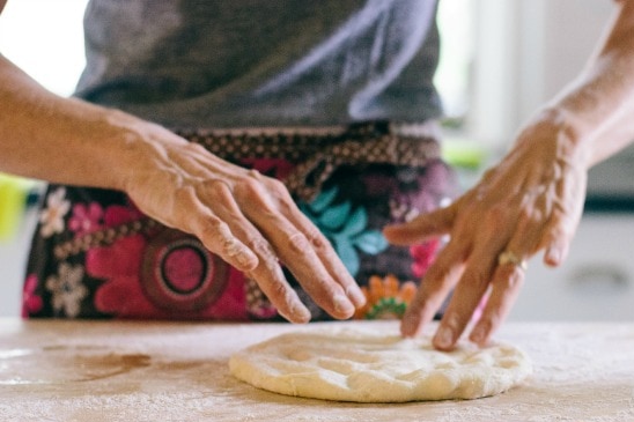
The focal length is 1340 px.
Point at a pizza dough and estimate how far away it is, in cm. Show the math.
Location: (377, 368)
Edges: (229, 363), (530, 372)
Apparent size = √((530 - 229)² + (372 - 363)²) = 301 px
Physical size ≈ 21.5 cm
Depth = focal length × physical size / apparent size = 1340 × 21.5 / 301 = 95.7 cm
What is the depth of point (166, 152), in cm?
101.8
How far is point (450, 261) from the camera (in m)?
1.051
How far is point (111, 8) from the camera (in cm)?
115.3
